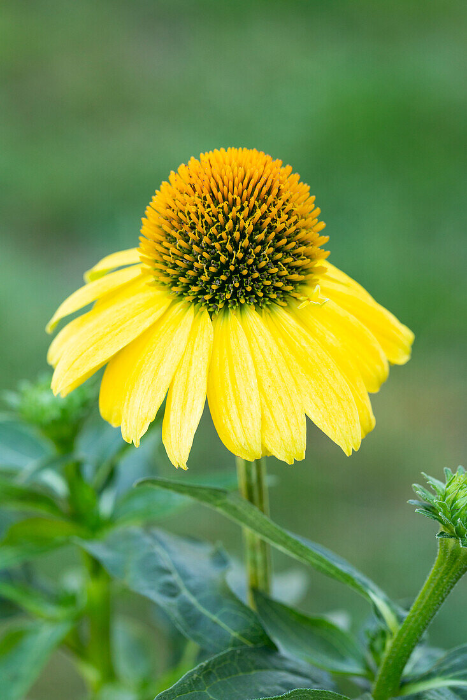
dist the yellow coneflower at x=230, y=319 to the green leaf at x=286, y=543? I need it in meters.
0.048 meters.
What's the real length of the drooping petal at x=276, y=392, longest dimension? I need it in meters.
0.032 meters.
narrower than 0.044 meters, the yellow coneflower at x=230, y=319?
Nope.
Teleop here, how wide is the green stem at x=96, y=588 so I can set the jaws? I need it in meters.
0.006 meters.
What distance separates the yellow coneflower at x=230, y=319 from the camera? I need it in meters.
0.225 meters.
